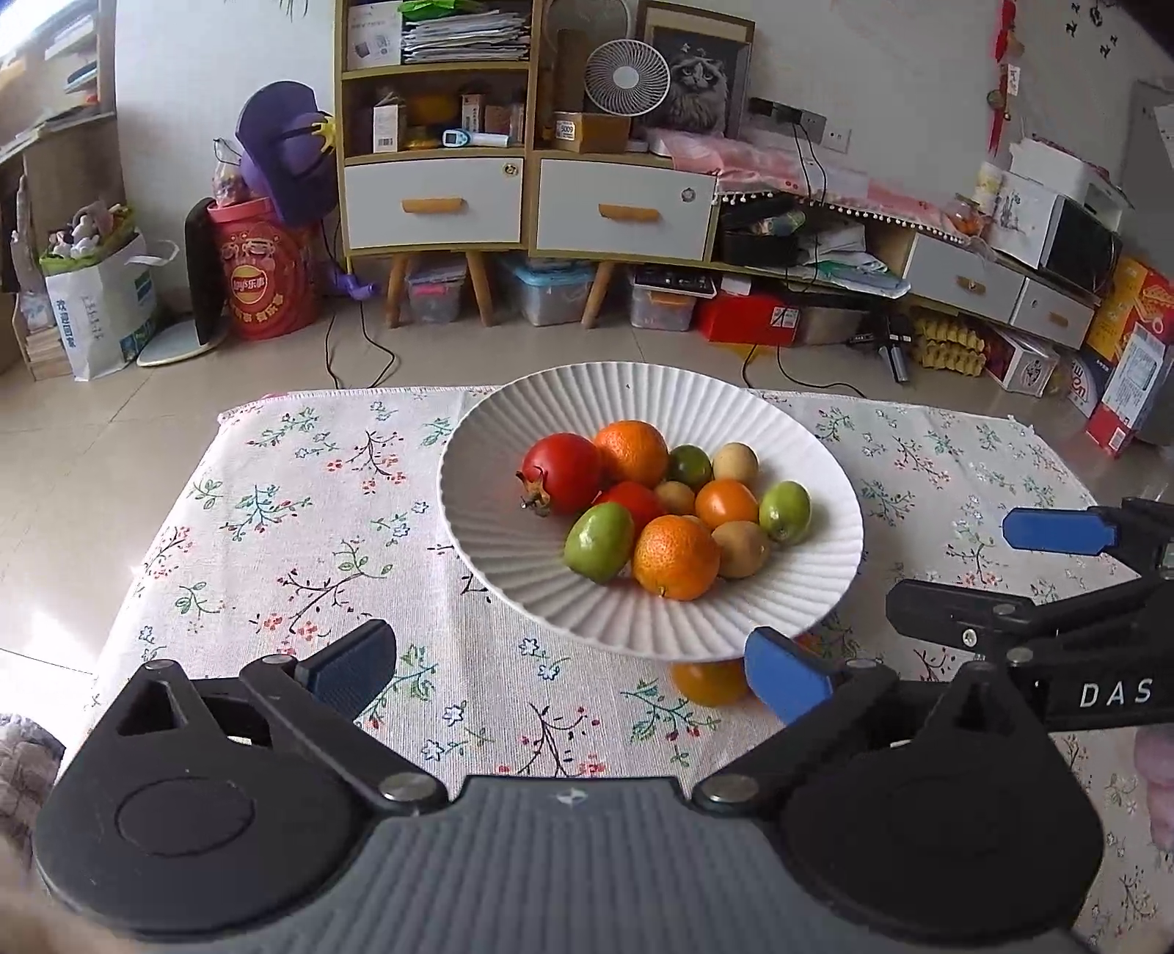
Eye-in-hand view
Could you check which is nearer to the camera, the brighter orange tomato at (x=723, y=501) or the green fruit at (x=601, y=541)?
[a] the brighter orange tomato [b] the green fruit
b
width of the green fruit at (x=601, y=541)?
0.026 meters
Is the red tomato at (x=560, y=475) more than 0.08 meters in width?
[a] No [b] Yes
a
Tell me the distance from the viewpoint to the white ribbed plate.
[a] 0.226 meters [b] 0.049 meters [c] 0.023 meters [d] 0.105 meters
a
